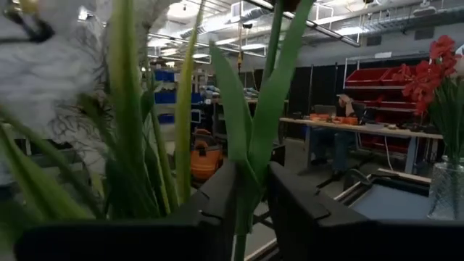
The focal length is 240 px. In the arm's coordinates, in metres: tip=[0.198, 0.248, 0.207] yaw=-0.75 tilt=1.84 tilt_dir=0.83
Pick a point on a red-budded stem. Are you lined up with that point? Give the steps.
Red-budded stem: at (250, 155)
Where the gripper would land if it went straight down: (255, 173)
Error right in the picture ≈ -0.003 m
Error up in the picture ≈ -0.007 m (measured parallel to the ground, though from here the point appears above the landing spot)
Picture right, in the arm's axes = (cos(yaw), sin(yaw)) = (cos(-0.75), sin(-0.75)) = (0.732, -0.682)
Picture up, in the arm's axes = (-sin(yaw), cos(yaw)) = (0.682, 0.732)
Move = error right × picture right + error up × picture up = -0.003 × (0.732, -0.682) + (-0.007) × (0.682, 0.732) = (-0.007, -0.003) m
Goal = tip + move = (0.198, 0.248) + (-0.007, -0.003) = (0.191, 0.245) m
Length of the move = √((-0.007)² + (-0.003)²) = 0.008 m
Lined up (within 0.02 m)? 0.008 < 0.02, so yes
